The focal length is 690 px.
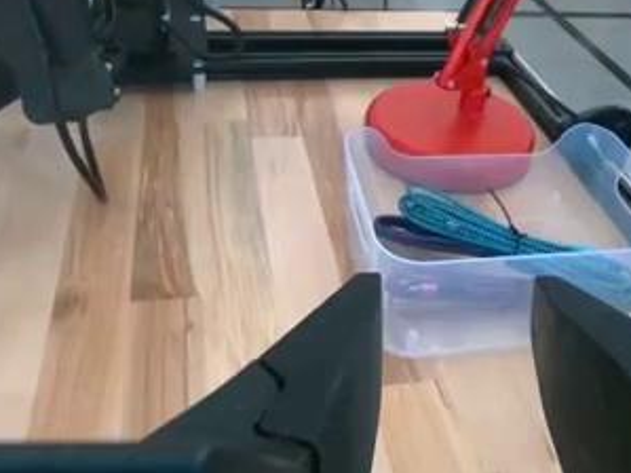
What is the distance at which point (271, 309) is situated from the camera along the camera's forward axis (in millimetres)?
424

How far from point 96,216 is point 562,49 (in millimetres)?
2874

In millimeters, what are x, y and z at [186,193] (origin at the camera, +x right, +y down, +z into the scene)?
(-92, -32, 511)

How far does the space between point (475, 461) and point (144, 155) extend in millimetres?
342

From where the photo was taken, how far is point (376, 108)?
0.568m

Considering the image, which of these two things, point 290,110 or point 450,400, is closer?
point 450,400

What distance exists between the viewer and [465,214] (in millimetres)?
451

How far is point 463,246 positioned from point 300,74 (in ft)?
0.958

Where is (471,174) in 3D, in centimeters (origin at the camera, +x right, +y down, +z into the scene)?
(11.6, -4.6, 49.6)

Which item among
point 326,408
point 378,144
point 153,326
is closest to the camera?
point 326,408

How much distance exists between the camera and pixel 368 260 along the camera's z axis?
15.28 inches

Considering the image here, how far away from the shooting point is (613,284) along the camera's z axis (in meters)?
0.377

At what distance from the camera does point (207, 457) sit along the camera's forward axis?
0.122ft

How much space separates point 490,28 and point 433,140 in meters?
0.099

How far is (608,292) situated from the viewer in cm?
38.3

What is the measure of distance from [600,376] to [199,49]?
60.5 centimetres

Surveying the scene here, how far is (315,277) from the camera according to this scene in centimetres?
44.7

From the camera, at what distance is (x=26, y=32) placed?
1.303 ft

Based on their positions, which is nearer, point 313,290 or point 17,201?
point 313,290

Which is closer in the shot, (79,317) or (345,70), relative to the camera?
(79,317)

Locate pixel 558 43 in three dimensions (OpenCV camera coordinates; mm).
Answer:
(1108, -880, 2970)

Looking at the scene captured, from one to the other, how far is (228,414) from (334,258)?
1.304 feet

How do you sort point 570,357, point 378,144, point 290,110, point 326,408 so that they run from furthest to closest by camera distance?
1. point 290,110
2. point 378,144
3. point 570,357
4. point 326,408
